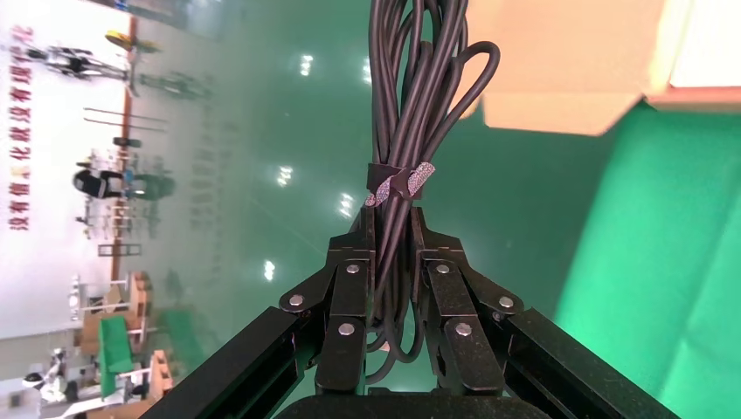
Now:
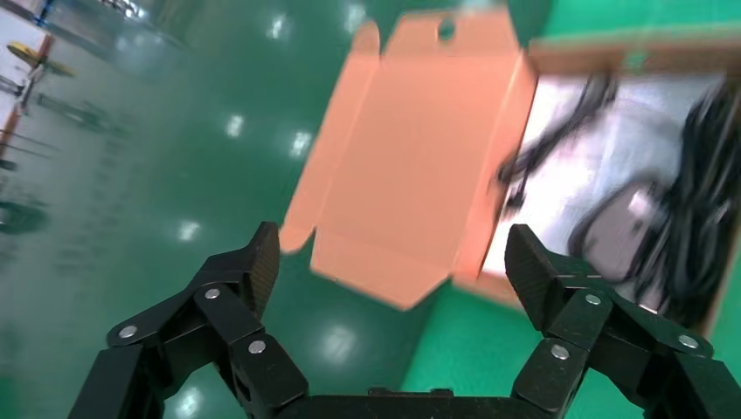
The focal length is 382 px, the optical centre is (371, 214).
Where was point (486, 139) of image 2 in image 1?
out of view
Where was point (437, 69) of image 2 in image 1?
out of view
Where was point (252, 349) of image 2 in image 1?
on the gripper
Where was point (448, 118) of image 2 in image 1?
out of view
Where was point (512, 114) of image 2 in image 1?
out of view
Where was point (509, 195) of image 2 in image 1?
out of view
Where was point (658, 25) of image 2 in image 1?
out of view
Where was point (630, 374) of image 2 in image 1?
on the gripper
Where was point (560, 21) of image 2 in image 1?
out of view
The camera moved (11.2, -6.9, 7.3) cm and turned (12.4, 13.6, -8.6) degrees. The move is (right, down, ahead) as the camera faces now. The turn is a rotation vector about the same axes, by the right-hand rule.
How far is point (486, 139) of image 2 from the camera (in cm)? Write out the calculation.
In image 1: out of view, so can't triangulate
Estimated depth ≈ 31.2 cm
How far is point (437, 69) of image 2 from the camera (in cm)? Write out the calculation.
In image 1: out of view, so can't triangulate
Estimated depth ≈ 35.5 cm
